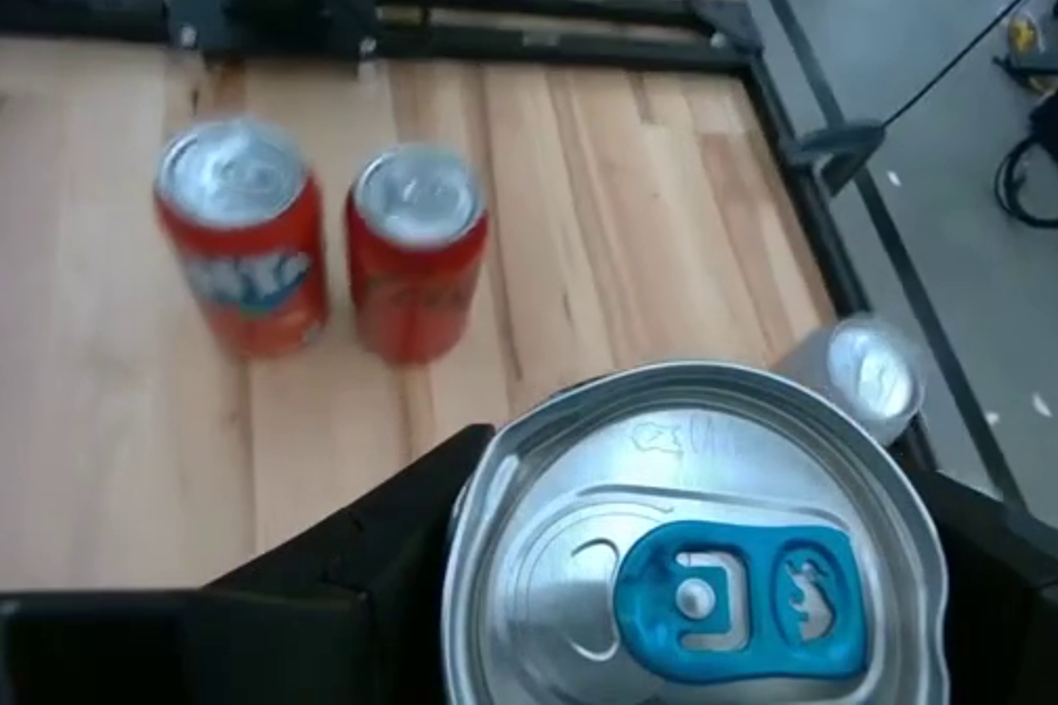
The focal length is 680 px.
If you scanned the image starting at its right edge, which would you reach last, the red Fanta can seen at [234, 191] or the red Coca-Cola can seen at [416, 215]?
the red Fanta can
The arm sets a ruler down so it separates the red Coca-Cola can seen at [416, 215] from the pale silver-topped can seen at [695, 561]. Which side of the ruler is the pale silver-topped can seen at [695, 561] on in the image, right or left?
right
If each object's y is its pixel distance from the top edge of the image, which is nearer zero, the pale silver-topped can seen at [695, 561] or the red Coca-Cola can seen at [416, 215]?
the red Coca-Cola can
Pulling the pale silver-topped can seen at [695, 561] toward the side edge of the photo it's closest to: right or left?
right
